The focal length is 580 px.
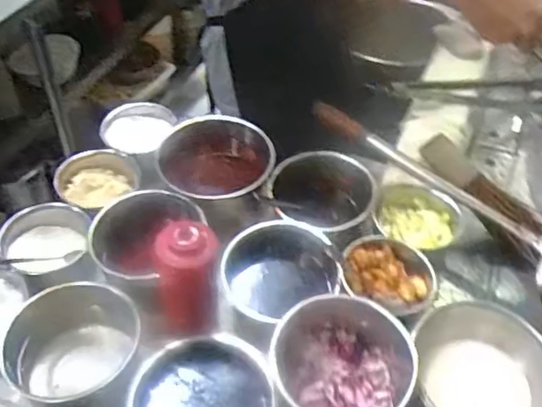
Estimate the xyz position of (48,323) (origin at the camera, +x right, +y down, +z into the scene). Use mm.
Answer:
(-275, 148, 713)

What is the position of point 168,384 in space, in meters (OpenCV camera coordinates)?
(-0.117, 0.207, 0.659)

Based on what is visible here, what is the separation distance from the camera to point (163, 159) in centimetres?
90.1

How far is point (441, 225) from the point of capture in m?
0.808

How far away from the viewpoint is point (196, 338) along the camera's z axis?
0.679 metres

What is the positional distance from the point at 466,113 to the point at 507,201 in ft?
0.737

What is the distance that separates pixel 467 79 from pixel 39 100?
40.50 inches

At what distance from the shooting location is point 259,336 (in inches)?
31.96

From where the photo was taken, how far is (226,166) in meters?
0.917

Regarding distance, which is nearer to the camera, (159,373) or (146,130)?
(159,373)

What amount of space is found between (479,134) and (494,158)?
0.176 feet

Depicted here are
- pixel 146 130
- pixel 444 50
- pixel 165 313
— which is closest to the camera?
pixel 165 313

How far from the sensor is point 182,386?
660 mm

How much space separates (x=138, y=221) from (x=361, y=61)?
0.911m

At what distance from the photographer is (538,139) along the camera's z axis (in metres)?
1.039

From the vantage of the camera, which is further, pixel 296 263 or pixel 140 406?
pixel 296 263

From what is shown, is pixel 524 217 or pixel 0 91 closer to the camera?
pixel 524 217

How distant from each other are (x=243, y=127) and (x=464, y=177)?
355mm

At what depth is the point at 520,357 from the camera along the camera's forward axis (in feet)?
2.298

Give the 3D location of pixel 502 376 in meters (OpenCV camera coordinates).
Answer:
(0.285, 0.213, 0.712)

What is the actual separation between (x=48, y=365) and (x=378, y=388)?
15.90 inches

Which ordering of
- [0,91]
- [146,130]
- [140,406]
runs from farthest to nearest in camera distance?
[0,91] > [146,130] > [140,406]

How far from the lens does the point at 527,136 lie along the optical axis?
1.055 meters
